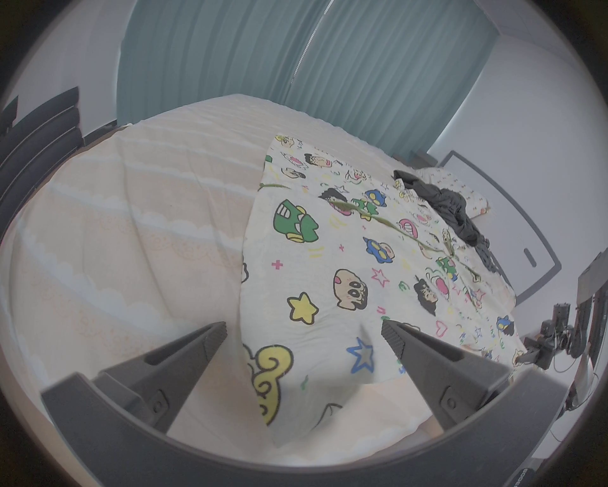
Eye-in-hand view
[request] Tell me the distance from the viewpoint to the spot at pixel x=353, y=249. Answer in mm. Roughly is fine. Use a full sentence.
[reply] The range from the camera to the spot at pixel x=353, y=249 is 176mm.
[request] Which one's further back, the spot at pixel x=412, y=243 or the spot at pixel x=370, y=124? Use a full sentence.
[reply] In this photo, of the spot at pixel x=412, y=243 and the spot at pixel x=370, y=124, the more distant one is the spot at pixel x=370, y=124.
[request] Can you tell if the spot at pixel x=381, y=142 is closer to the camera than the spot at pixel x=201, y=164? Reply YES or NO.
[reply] NO.
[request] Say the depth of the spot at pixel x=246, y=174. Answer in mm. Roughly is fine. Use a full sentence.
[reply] From the viewpoint of this photo, the spot at pixel x=246, y=174 is 203mm away.
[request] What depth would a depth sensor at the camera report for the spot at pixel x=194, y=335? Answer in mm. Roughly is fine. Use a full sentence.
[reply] Judging by eye, the spot at pixel x=194, y=335 is 63mm from the camera.
